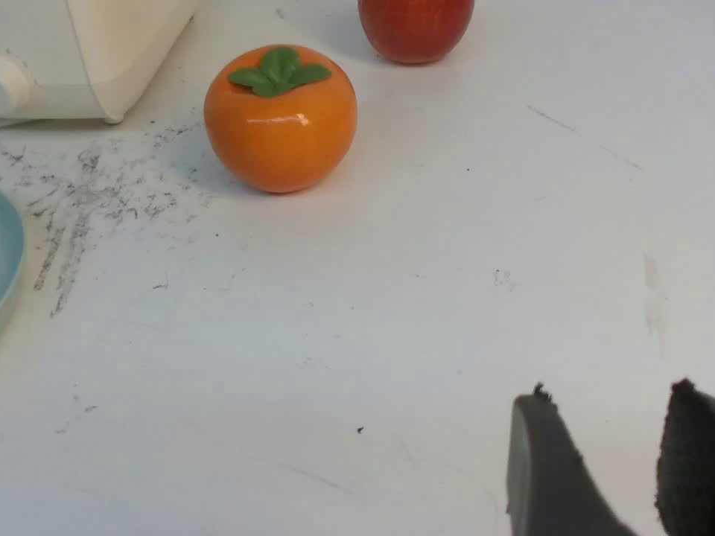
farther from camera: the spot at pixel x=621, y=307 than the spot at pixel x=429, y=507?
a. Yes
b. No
a.

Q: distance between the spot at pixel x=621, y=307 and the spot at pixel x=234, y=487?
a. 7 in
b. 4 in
a.

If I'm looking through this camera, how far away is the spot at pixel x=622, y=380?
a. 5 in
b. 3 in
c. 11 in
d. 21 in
c.

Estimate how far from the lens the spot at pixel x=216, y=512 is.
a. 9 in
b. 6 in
a.

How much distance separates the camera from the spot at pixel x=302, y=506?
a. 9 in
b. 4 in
a.

